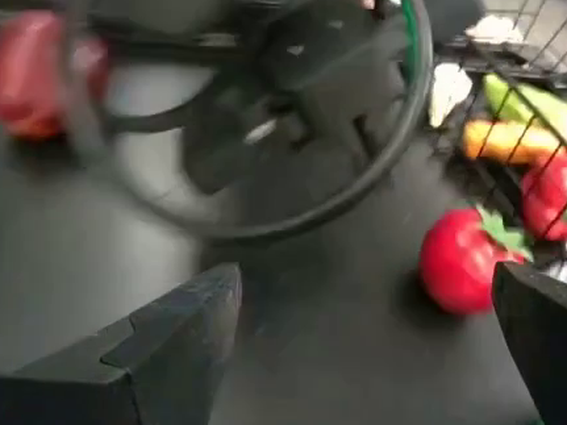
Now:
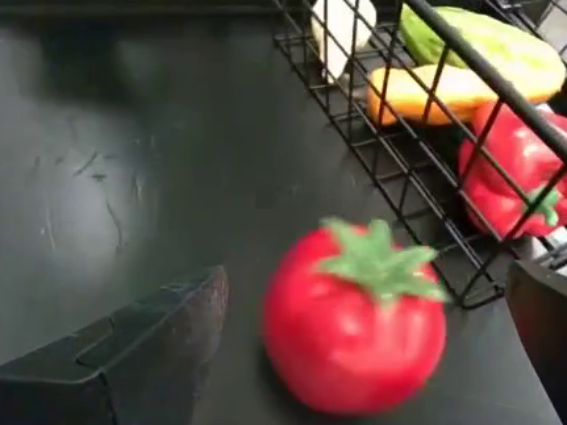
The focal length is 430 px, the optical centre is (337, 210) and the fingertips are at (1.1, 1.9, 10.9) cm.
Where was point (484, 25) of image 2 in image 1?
[546, 100]
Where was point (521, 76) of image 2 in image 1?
out of view
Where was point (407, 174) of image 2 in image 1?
[490, 190]
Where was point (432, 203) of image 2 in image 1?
[504, 211]
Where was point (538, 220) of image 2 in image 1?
out of view
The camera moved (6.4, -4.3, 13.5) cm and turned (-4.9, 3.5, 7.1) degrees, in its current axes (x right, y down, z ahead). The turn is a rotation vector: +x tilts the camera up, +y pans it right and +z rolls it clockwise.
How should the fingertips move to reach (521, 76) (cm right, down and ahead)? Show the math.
In image 1: out of view, so can't triangulate
Estimated depth: about 26.8 cm
Right of the camera = (x - centre x) * depth / focal length = (521 - 337) * 26.8 / 430 = 11.5 cm
Down from the camera = (y - centre y) * depth / focal length = (76 - 210) * 26.8 / 430 = -8.4 cm
From the fingertips = (right, down, depth) - fingertips = (11.5, -8.4, 26.8) - (1.1, 1.9, 10.9) = (10.4, -10.3, 15.9) cm
Between the fingers? no
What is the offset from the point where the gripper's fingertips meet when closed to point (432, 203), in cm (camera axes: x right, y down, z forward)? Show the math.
In image 1: (504, 211)
Lens distortion: small
With the camera's turn undone = (504, 211) rotated by (4.9, -3.5, -7.1) degrees = (472, 156)
Disparity in y = 156 - 203 = -47 px
Pixels from centre = 156 - 210 = -54 px
Depth = (focal length * move down - pixels from centre * move ahead) / disparity = (430 * (-4.3) - (-54) * 13.5) / (-47) = (-1849 - (-729)) / (-47) = -1120 / (-47) = 23.8 cm
Right of the camera = (x - centre x) * depth / focal length = (432 - 337) * 23.8 / 430 = 5.3 cm
Down from the camera = (y - centre y) * depth / focal length = (203 - 210) * 23.8 / 430 = -0.4 cm
From the fingertips = (right, down, depth) - fingertips = (5.3, -0.4, 23.8) - (1.1, 1.9, 10.9) = (4.2, -2.3, 12.9) cm
Between the fingers? no
